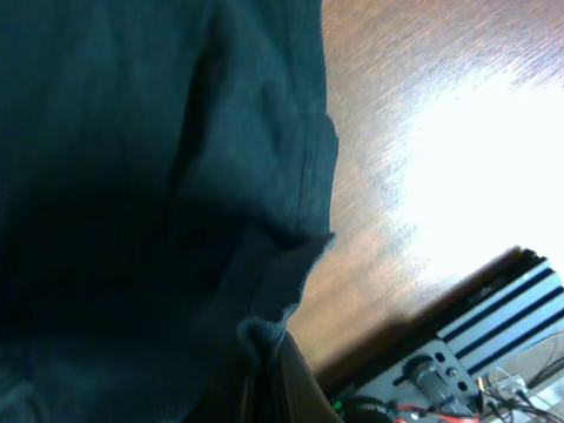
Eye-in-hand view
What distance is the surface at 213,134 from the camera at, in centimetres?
About 26.1 centimetres from the camera.

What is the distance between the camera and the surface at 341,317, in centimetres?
The surface at 341,317 sits about 32.2 centimetres away.

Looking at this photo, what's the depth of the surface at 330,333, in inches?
It's roughly 12.8 inches from the lens.

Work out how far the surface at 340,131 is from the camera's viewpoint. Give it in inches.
Depth: 11.1 inches.

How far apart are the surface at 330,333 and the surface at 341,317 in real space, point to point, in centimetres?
roughly 1.7 centimetres

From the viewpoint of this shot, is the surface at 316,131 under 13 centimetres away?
No.

